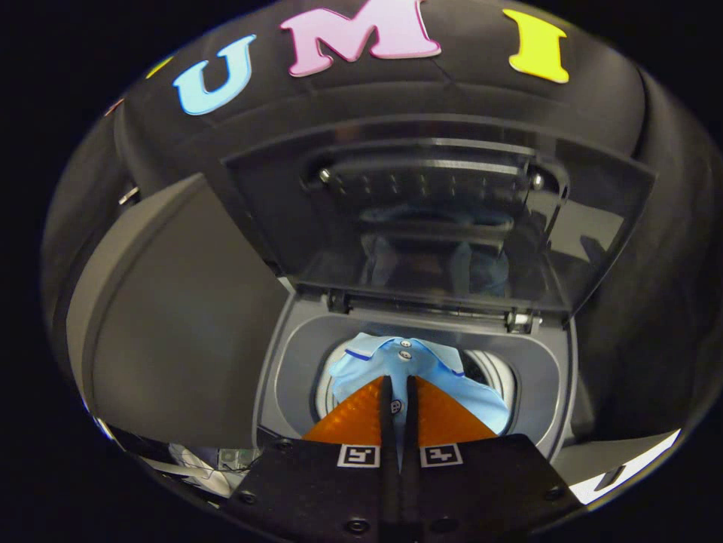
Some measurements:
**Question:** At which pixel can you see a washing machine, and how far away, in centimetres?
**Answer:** <267, 393>, 28.8cm

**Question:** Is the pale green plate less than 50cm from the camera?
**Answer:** I can't answer that: there isn't a pale green plate in the photo.

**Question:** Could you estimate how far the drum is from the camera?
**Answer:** Roughly 27.3cm from the viewpoint.

